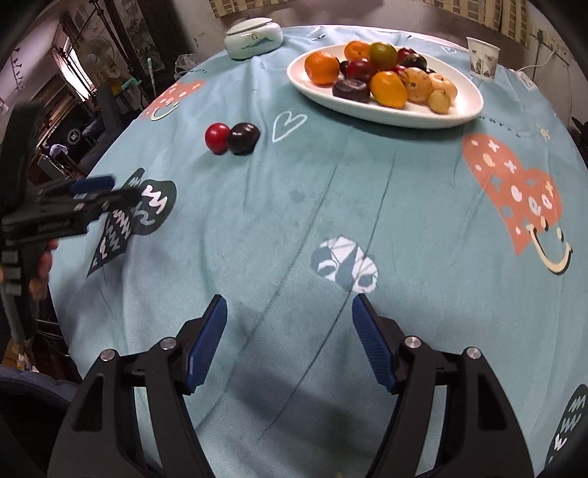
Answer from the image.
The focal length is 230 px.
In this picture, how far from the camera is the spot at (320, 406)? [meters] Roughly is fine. 0.11 m.
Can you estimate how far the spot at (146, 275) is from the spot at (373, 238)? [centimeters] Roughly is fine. 19 cm.
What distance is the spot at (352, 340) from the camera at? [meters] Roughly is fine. 0.12 m.
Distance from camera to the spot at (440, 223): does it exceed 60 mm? Yes.
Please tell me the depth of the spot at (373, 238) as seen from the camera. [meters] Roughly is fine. 0.15 m.
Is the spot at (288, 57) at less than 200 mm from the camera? No.
